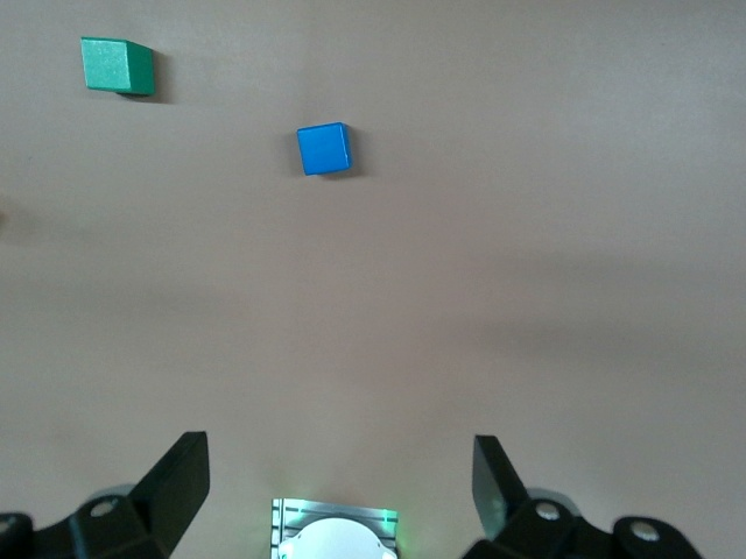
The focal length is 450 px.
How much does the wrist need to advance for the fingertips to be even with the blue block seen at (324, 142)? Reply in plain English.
Moving straight along its axis, the tool tip reaches the level of the blue block seen at (324, 142) after 33.6 centimetres.
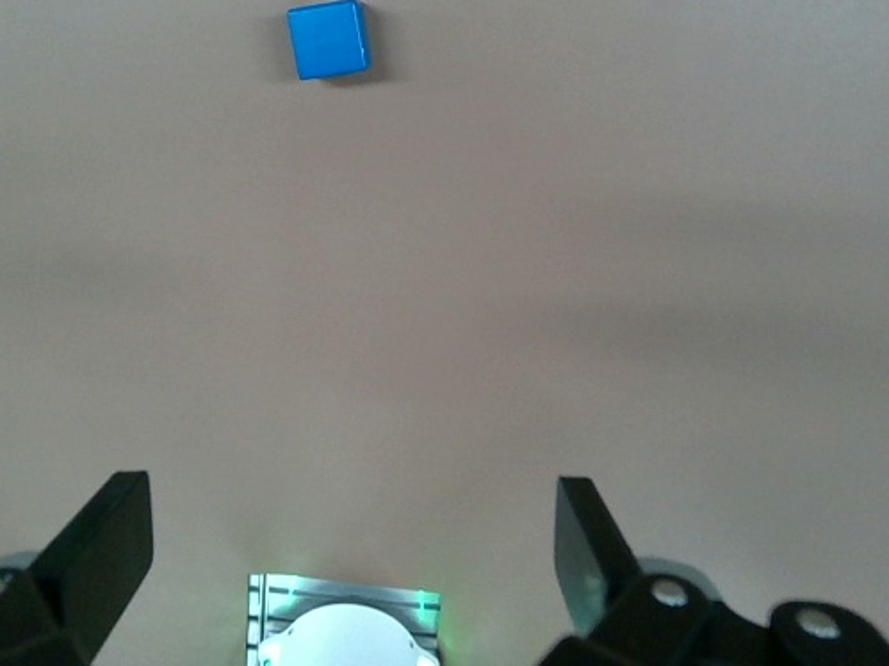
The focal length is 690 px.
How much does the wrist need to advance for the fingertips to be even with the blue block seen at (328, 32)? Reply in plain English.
Moving straight along its axis, the tool tip reaches the level of the blue block seen at (328, 32) after 33.8 centimetres.
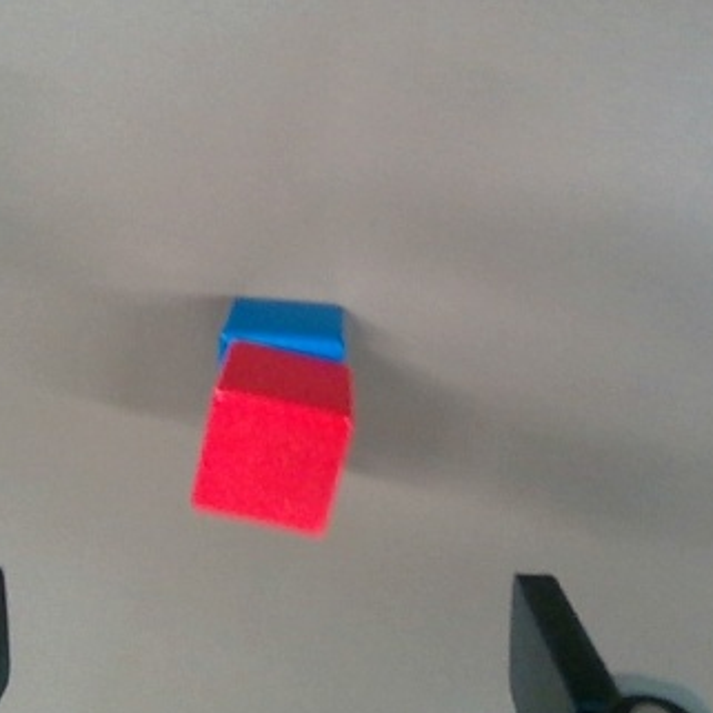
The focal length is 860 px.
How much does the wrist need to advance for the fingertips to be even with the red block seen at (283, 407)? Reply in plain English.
Moving straight along its axis, the tool tip reaches the level of the red block seen at (283, 407) after 13.9 centimetres.
